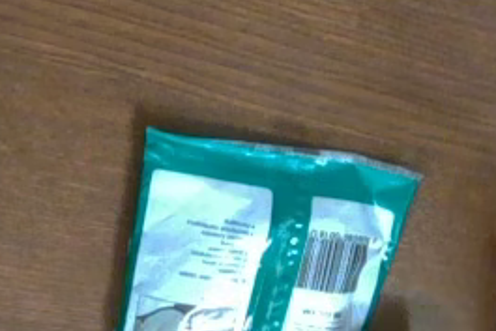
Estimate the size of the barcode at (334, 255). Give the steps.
True size ≈ 3.1 cm
Edges: (328, 292), (338, 233)
Size in pixels = √((338 - 328)² + (292 - 233)²) = 60 px
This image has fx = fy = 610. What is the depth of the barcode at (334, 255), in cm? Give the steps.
Depth = focal length × true size / size in pixels = 610 × 3.1 / 60 = 31.5 cm
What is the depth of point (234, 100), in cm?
30.4
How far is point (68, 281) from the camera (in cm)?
30.9
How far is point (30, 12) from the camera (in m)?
0.284
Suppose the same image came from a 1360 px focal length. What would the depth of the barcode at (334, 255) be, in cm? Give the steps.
Depth = focal length × true size / size in pixels = 1360 × 3.1 / 60 = 70.3 cm
